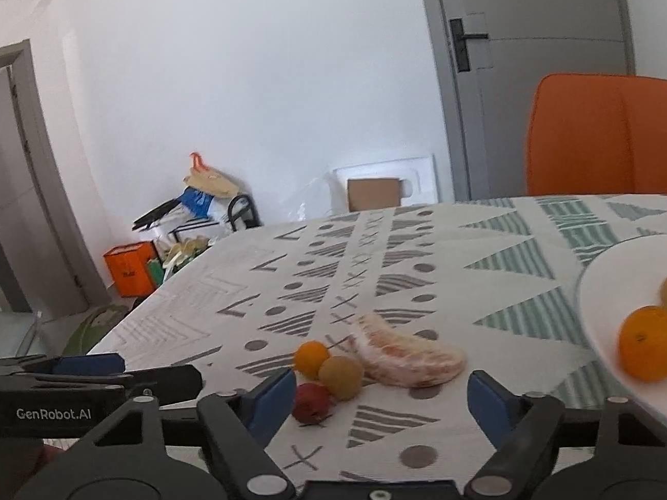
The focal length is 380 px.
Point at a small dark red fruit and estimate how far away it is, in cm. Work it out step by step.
Location: (311, 406)
Endpoints: (308, 424), (316, 383)
Span in the image = sqrt((316 - 308)**2 + (424 - 383)**2) = 42 px
Real span ~ 2.4 cm
Depth = focal length * real span / span in the image = 380 * 2.4 / 42 = 21.7 cm
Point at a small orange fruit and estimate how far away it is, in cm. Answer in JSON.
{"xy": [650, 339], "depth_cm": 16.0}
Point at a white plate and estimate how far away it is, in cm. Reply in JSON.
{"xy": [624, 277], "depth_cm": 22.8}
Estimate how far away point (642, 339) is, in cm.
16.3
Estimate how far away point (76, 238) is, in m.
1.972
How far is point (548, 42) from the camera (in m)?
1.226
